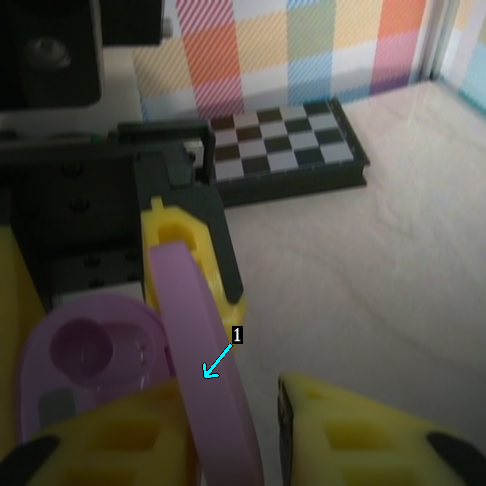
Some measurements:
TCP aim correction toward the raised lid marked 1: 6 mm left, then 27 mm up.
